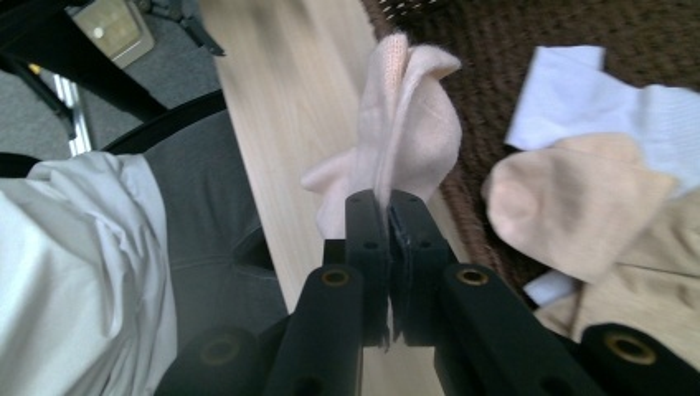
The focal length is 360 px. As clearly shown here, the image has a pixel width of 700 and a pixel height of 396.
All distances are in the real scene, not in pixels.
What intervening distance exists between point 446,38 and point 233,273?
1.159ft

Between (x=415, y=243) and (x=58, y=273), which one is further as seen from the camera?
(x=58, y=273)

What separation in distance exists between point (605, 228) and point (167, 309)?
428 millimetres

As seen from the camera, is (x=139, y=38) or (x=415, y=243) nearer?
(x=415, y=243)

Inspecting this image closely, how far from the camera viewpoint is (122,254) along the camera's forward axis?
0.374 meters

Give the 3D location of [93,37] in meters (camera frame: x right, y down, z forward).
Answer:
(-0.891, -0.558, 1.238)

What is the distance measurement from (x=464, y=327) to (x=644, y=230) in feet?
0.808

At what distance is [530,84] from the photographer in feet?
0.906

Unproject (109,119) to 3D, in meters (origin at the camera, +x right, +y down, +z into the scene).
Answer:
(-0.869, -0.282, 1.291)

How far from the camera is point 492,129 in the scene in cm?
28.9

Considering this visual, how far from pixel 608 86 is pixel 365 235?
0.900 ft

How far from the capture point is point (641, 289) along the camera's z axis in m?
0.235

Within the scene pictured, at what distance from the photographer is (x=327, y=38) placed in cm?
34.5

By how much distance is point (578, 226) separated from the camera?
22.9cm

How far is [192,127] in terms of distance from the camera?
0.479 meters

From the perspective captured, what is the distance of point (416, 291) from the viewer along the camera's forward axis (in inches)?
3.12

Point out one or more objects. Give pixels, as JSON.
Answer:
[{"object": "pink sock", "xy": [405, 124]}]

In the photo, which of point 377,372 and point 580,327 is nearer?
point 580,327
